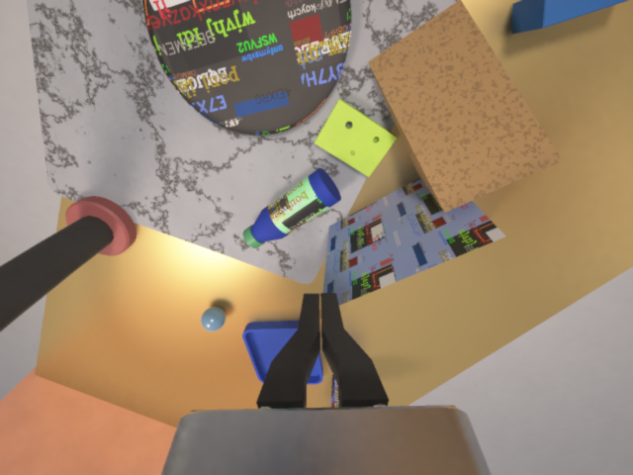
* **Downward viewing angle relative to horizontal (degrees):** 59°
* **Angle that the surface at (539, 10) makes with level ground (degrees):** 89°
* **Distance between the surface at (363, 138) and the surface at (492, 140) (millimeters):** 126 millimetres
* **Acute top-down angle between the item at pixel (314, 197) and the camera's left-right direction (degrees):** 38°
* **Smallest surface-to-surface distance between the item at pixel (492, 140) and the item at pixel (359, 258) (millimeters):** 4 millimetres
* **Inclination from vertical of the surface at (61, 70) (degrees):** 90°
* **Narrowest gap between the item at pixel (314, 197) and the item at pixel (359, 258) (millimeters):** 31 millimetres
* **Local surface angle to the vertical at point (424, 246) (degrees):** 0°
